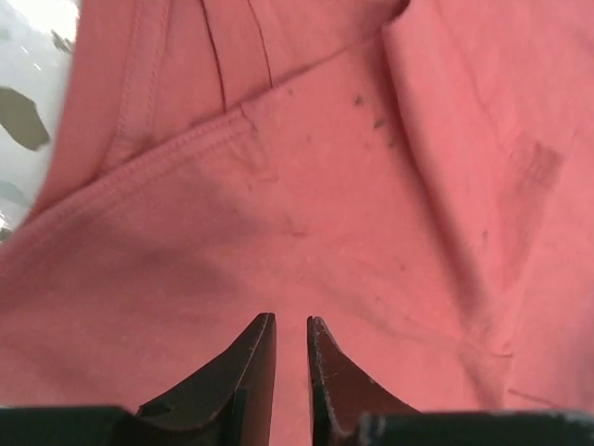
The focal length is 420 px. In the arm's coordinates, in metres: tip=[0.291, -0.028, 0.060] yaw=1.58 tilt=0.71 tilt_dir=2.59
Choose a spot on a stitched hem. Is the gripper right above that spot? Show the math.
Stitched hem: pixel (134, 152)
Where the gripper would land: (248, 280)
Offset right in the picture ≈ -0.042 m
Offset up in the picture ≈ 0.056 m
Picture right, in the arm's axes = (cos(yaw), sin(yaw)) = (cos(1.58), sin(1.58)) = (-0.009, 1.000)
Picture up, in the arm's axes = (-sin(yaw), cos(yaw)) = (-1.000, -0.009)
Move = offset right × picture right + offset up × picture up = -0.042 × (-0.009, 1.000) + 0.056 × (-1.000, -0.009) = (-0.056, -0.043) m
New position = tip + move = (0.291, -0.028) + (-0.056, -0.043) = (0.235, -0.071) m
Length of the move = √((-0.056)² + (-0.043)²) = 0.071 m
Lined up (within 0.02 m)? 0.071 ≥ 0.02, so no
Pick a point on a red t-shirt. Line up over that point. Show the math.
Red t-shirt: pixel (394, 205)
Where the gripper would land: (248, 280)
Offset right in the picture ≈ 0.077 m
Offset up in the picture ≈ 0.029 m
Picture right, in the arm's axes = (cos(yaw), sin(yaw)) = (cos(1.58), sin(1.58)) = (-0.009, 1.000)
Picture up, in the arm's axes = (-sin(yaw), cos(yaw)) = (-1.000, -0.009)
Move = offset right × picture right + offset up × picture up = 0.077 × (-0.009, 1.000) + 0.029 × (-1.000, -0.009) = (-0.030, 0.077) m
New position = tip + move = (0.291, -0.028) + (-0.030, 0.077) = (0.261, 0.049) m
Length of the move = √((-0.030)² + 0.077²) = 0.083 m
Lined up before moving (within 0.02 m)? 0.083 ≥ 0.02, so no
